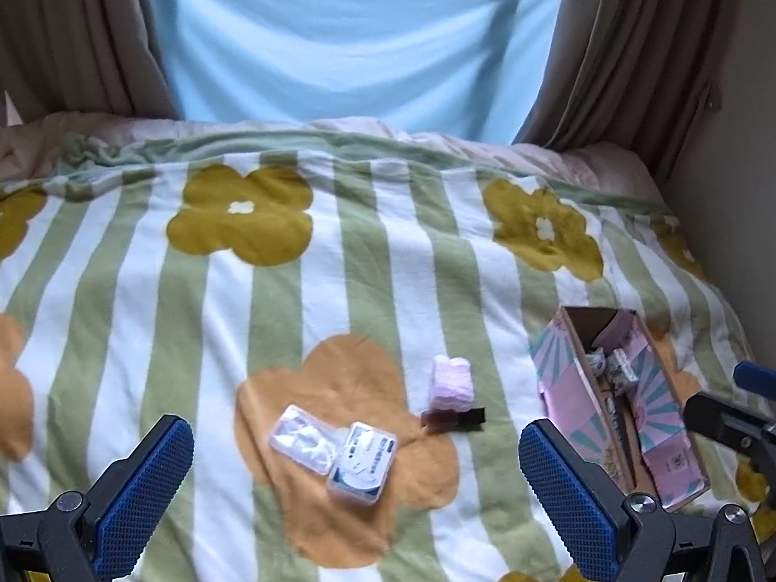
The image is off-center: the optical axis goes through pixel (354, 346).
Input: quick one: x, y, z of the pink padded pouch from the camera in cm? axes x right, y down, z forward.
Output: [12.4, 8.4, 49.0]
Input: pos of the small dark bottle relative to cam, x right, y down, z forward, in cm
Output: [12.6, 13.1, 48.1]
